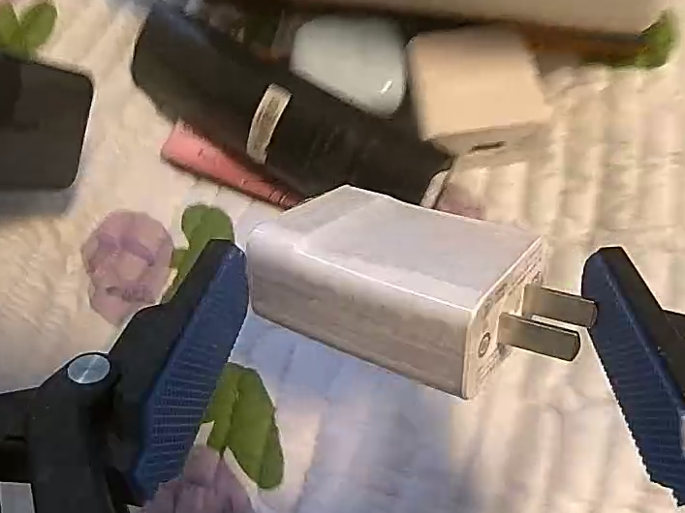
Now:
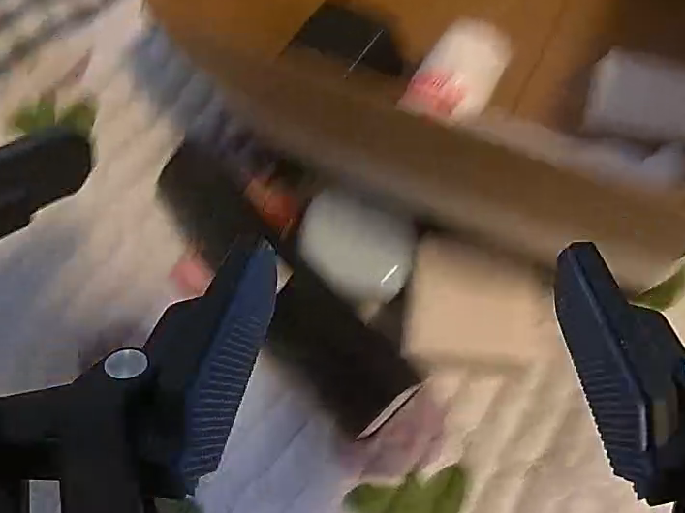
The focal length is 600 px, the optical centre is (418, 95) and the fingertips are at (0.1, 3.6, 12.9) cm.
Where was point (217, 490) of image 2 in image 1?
[268, 336]
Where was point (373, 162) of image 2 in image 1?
out of view
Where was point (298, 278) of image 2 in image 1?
[300, 96]
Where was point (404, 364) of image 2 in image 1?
[428, 146]
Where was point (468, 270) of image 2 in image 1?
[464, 55]
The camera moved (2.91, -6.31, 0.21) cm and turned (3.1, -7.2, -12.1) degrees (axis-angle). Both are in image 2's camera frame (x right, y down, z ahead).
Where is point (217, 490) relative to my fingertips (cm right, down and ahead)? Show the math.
Same point in image 1: (268, 336)
Lens distortion: too large to triangulate
Estimated depth ≈ 17.8 cm
Right of the camera ≈ -7.5 cm
Down from the camera ≈ 14.7 cm
Offset = (right, down, depth) - fingertips = (-7.5, 14.7, 17.8) - (0.1, 3.6, 12.9) = (-7.6, 11.1, 4.9) cm
If I closed now, would that point be between the fingertips? no
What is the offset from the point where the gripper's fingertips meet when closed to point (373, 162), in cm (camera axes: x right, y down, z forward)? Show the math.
Same point in image 1: out of view, so can't triangulate
Estimated depth ≈ 20.9 cm
Right of the camera = (x - centre x) × depth / focal length = (373 - 418) × 20.9 / 600 = -1.6 cm
Down from the camera = (y - centre y) × depth / focal length = (162 - 95) × 20.9 / 600 = 2.3 cm
Offset = (right, down, depth) - fingertips = (-1.6, 2.3, 20.9) - (0.1, 3.6, 12.9) = (-1.7, -1.3, 8.0) cm
If I closed now, would that point be between the fingertips? no
